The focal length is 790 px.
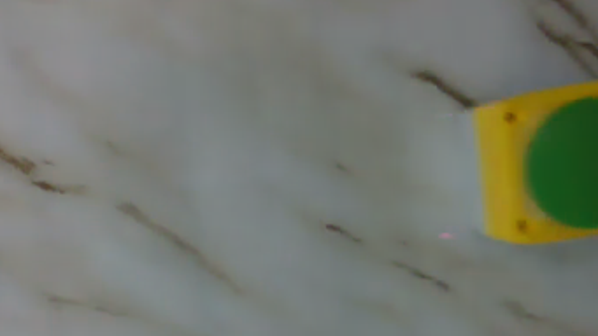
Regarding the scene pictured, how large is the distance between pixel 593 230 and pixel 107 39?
0.874ft

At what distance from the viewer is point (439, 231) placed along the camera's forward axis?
440 millimetres

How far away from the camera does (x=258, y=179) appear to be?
434mm

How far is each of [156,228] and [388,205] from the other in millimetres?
128

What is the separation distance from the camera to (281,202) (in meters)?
0.435

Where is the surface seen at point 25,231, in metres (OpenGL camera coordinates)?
(-0.149, -0.035, -0.428)

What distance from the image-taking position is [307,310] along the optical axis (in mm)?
436

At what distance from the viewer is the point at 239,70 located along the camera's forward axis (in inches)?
17.05

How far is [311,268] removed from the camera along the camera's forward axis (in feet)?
1.431

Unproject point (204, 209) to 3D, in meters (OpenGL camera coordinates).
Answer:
(-0.052, -0.023, -0.433)

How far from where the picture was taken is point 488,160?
1.302 ft

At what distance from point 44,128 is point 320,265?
167mm

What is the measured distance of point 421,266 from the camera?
0.439m

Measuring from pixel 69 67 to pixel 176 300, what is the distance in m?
0.139

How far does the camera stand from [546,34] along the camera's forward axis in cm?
44.1

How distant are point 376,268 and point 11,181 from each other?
205 millimetres

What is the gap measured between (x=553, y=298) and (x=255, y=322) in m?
0.168

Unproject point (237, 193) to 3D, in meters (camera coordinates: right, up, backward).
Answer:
(-0.034, -0.014, -0.434)
